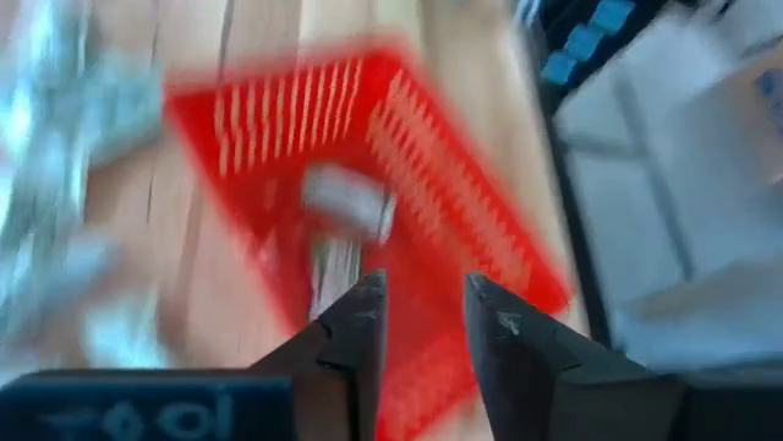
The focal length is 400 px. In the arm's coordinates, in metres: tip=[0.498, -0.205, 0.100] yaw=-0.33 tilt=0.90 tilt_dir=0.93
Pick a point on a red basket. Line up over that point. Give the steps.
Red basket: pixel (338, 105)
Spot straight below the gripper: (346, 352)
Error right in the image ~ -0.021 m
Error up in the image ~ 0.110 m
Image right, in the arm's axes = (cos(yaw), sin(yaw)) = (cos(-0.33), sin(-0.33)) = (0.946, -0.324)
Image up, in the arm's axes = (-sin(yaw), cos(yaw)) = (0.324, 0.946)
Move = error right * image right + error up * image up = -0.021 * (0.946, -0.324) + 0.110 * (0.324, 0.946) = (0.016, 0.111) m
Goal = tip + move = (0.498, -0.205) + (0.016, 0.111) = (0.514, -0.094) m
Distance to move = sqrt(0.016**2 + 0.111**2) = 0.112 m
Lined up before moving (within 0.02 m)? 0.112 >= 0.02, so no
